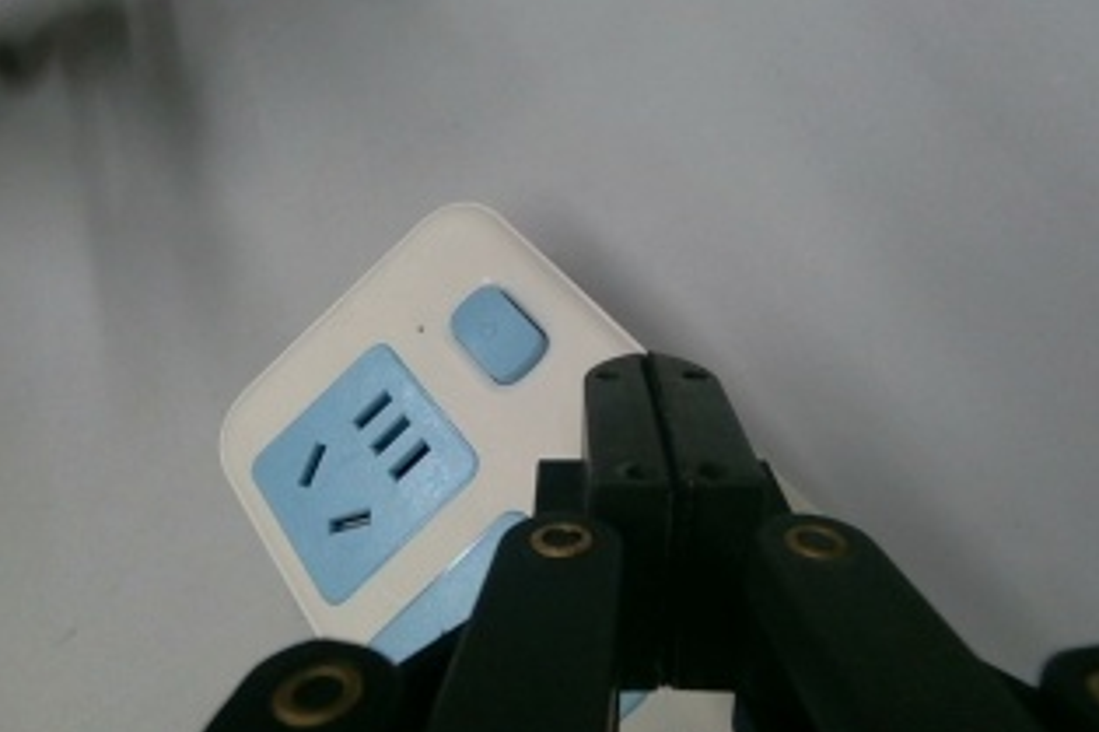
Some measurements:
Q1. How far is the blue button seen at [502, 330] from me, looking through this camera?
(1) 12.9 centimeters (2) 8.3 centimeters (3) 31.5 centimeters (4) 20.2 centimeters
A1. (1)

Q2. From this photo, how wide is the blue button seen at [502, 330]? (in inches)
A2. 0.4 inches.

